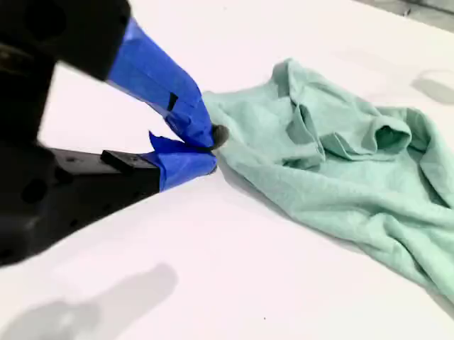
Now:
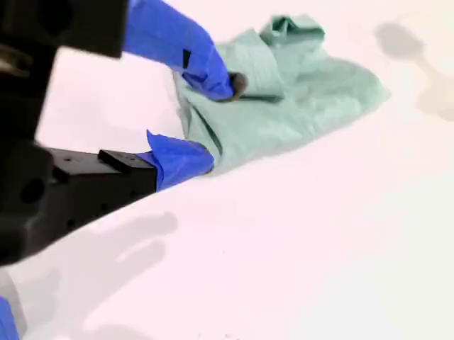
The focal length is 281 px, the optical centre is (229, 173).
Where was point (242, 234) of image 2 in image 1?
[259, 300]
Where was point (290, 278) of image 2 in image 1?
out of view
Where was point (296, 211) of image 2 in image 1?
[321, 262]
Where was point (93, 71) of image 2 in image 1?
[64, 130]
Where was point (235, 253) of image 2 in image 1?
[254, 329]
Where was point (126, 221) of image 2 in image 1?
[97, 301]
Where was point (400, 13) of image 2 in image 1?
[365, 71]
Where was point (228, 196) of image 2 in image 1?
[233, 253]
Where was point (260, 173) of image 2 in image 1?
[267, 221]
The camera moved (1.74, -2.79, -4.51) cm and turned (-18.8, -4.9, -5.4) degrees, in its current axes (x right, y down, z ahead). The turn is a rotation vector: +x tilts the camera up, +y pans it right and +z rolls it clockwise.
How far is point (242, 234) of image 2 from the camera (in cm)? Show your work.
Match in image 1: (259, 300)
Lens distortion: small
Without the rotation = (259, 300) rotated by (18.8, 4.9, 5.4) degrees = (273, 204)
Parallax in x = 273 - 242 = 31 px
Pixels from centre = 273 - 229 = 44 px
Depth = (focal length * move right - pixels from centre * move ahead) / parallax = (281 * 1.74 - 44 * (-4.51)) / 31 = (488.94 - (-198.44)) / 31 = 687.38 / 31 = 22.2 cm
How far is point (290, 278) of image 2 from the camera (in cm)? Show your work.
Match in image 1: out of view, so can't triangulate
Depth ~ 21.4 cm
